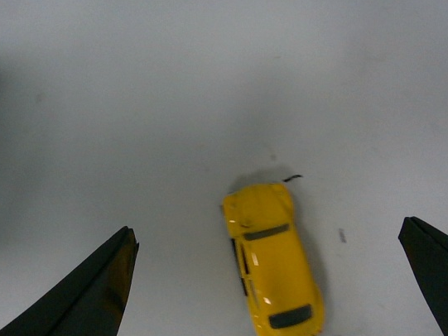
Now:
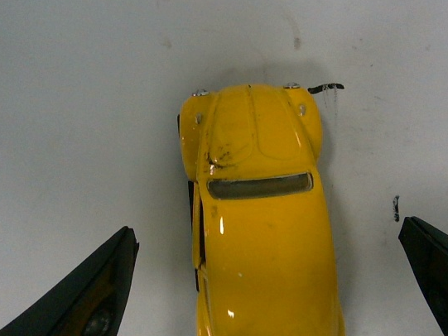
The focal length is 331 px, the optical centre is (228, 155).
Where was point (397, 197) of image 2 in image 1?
[341, 229]
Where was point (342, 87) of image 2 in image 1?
[300, 176]
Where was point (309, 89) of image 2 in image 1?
[284, 180]
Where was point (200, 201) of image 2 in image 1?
[241, 243]
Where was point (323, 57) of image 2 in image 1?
[288, 162]
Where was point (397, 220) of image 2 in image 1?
[344, 242]
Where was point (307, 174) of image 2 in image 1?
[288, 223]
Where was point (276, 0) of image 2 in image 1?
[259, 137]
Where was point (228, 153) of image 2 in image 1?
[249, 220]
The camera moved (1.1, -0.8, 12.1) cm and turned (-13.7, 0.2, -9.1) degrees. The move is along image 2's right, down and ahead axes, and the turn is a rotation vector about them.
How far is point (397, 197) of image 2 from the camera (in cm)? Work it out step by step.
Same point in image 1: (341, 229)
Lens distortion: small
Without the rotation = (341, 229) rotated by (13.7, -0.2, 9.1) degrees = (330, 165)
Disparity in x = 330 - 397 = -67 px
Pixels from centre = 330 - 228 = 102 px
Depth = (focal length × move right - pixels from centre × move ahead) / disparity = (331 × 1.1 - 102 × 12.1) / (-67) = (364.1 - 1234.2) / (-67) = -870.1 / (-67) = 13.0 cm
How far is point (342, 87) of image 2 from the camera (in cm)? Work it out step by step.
Same point in image 1: (300, 176)
Lens distortion: small
Without the rotation = (300, 176) rotated by (13.7, -0.2, 9.1) degrees = (302, 108)
Disparity in x = 302 - 342 = -40 px
Pixels from centre = 302 - 228 = 74 px
Depth = (focal length × move right - pixels from centre × move ahead) / disparity = (331 × 1.1 - 74 × 12.1) / (-40) = (364.1 - 895.4) / (-40) = -531.3 / (-40) = 13.3 cm
